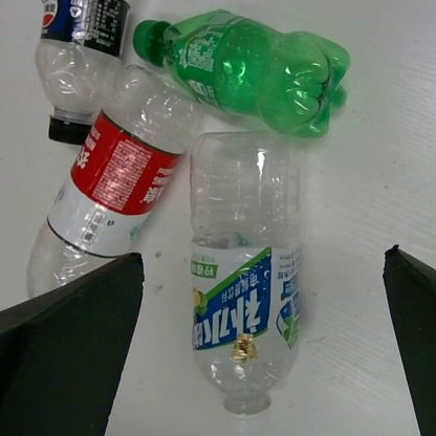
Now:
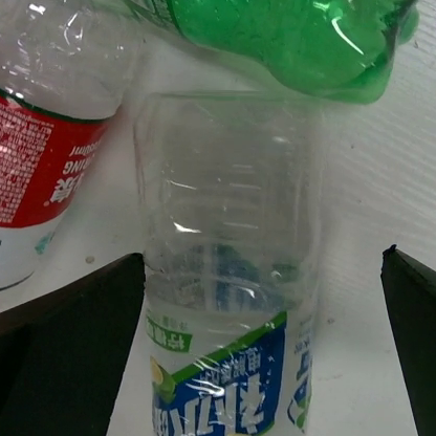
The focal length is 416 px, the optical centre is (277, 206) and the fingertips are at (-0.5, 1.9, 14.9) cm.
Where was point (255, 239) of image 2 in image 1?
[254, 206]
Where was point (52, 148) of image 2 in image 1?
[149, 166]
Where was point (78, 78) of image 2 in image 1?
[167, 129]
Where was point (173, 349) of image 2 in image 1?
[207, 276]
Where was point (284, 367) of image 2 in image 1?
[272, 286]
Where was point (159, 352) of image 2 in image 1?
[199, 281]
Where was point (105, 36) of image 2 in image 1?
[182, 109]
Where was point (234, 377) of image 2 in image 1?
[242, 292]
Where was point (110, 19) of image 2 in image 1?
[185, 101]
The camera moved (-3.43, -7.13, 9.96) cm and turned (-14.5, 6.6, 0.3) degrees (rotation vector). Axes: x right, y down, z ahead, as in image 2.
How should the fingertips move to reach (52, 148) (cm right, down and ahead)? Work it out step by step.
Match in image 1: (149, 166)
Lens distortion: small
Corrected for the turn = (149, 166) rotated by (14.5, -6.6, -0.3) degrees = (84, 51)
Disparity in y = 51 - 148 = -97 px
Pixels from centre = 51 - 206 = -155 px
Depth = (focal length * move down - pixels from centre * move ahead) / disparity = (416 * (-7.13) - (-155) * 9.96) / (-97) = (-2966.08 - (-1543.8)) / (-97) = -1422.28 / (-97) = 14.7 cm
Right of the camera = (x - centre x) * depth / focal length = (52 - 277) * 14.7 / 416 = -8.0 cm
Down from the camera = (y - centre y) * depth / focal length = (148 - 206) * 14.7 / 416 = -2.0 cm
Offset = (right, down, depth) - fingertips = (-8.0, -2.0, 14.7) - (-0.5, 1.9, 14.9) = (-7.5, -3.9, -0.2) cm
If I closed now, would that point be between the fingertips? no
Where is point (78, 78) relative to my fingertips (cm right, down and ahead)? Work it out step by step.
Match in image 1: (167, 129)
Lens distortion: small
Corrected for the turn = (167, 129) rotated by (14.5, -6.6, -0.3) degrees = (101, 7)
Disparity in y = 7 - 78 = -71 px
Pixels from centre = 7 - 206 = -199 px
Depth = (focal length * move down - pixels from centre * move ahead) / disparity = (416 * (-7.13) - (-199) * 9.96) / (-71) = (-2966.08 - (-1982.04)) / (-71) = -984.04 / (-71) = 13.9 cm
Right of the camera: about -6.8 cm
Down from the camera: about -4.3 cm
Offset = (right, down, depth) - fingertips = (-6.8, -4.3, 13.9) - (-0.5, 1.9, 14.9) = (-6.3, -6.2, -1.0) cm
If I closed now, would that point be between the fingertips? no
